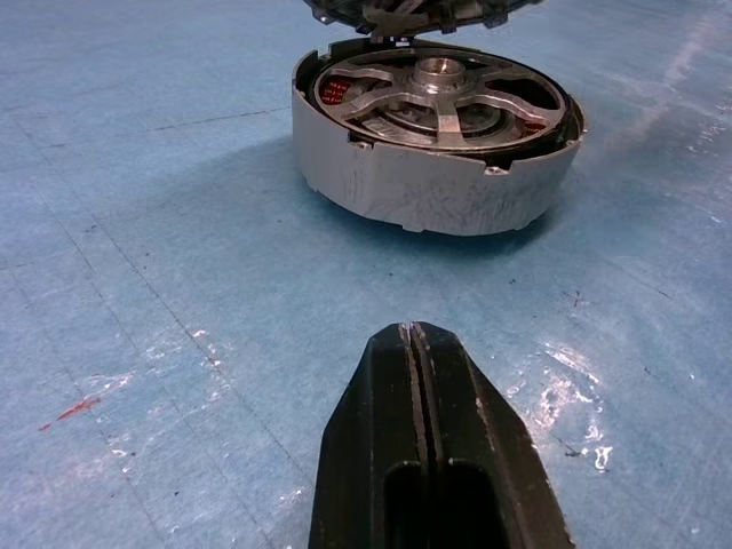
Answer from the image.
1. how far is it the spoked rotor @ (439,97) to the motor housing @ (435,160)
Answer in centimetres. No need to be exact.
roughly 4 cm
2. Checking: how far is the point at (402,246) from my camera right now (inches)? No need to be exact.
roughly 6 in
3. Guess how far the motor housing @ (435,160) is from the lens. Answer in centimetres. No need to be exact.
roughly 12 cm
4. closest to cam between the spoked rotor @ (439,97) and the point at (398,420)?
the point at (398,420)
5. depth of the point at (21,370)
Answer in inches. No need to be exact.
roughly 4 in
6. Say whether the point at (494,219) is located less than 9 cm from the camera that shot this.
no
